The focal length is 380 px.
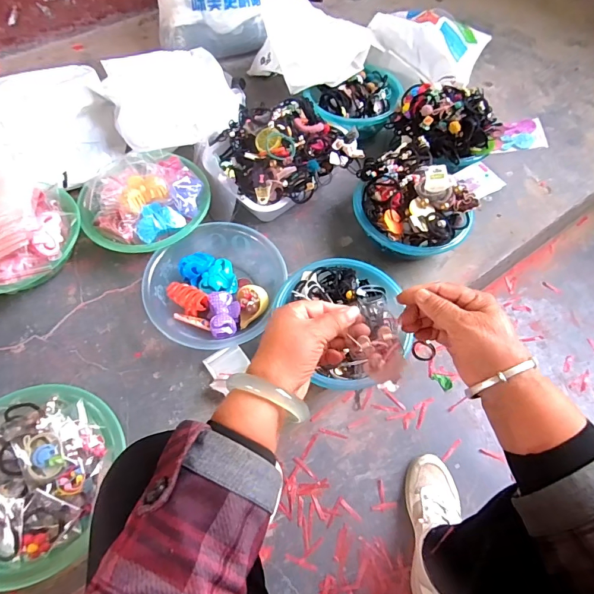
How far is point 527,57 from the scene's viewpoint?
3.730 feet

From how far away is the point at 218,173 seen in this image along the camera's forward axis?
28.99 inches

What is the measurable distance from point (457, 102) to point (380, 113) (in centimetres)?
19.3

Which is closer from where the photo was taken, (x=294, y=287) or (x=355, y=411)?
(x=294, y=287)

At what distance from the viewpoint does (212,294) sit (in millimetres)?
673

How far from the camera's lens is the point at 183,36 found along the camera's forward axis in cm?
97.9

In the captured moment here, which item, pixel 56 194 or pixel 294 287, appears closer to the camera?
pixel 294 287

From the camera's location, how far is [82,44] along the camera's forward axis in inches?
41.36

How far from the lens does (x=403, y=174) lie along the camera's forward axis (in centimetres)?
72.0

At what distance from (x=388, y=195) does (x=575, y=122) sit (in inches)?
26.24

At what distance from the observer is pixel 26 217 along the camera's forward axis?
2.014ft

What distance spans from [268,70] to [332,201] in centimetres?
39.7

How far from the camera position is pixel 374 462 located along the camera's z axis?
771 mm

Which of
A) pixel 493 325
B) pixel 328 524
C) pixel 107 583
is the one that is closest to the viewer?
pixel 107 583

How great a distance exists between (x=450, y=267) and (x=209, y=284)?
47.2cm

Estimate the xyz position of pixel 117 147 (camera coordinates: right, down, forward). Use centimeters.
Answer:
(-40.7, -34.1, 87.4)

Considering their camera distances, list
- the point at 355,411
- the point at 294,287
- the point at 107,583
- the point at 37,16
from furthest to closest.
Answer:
the point at 37,16 → the point at 355,411 → the point at 294,287 → the point at 107,583

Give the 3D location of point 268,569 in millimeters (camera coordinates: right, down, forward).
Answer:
(-51, 481, 679)

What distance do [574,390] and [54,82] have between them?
1.329 meters

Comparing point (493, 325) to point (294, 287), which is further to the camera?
point (294, 287)

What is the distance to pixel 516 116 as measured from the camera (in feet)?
3.304

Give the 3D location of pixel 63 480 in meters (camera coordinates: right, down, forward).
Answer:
(-0.308, 0.241, 0.507)

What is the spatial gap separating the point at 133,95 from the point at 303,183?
44.5 cm
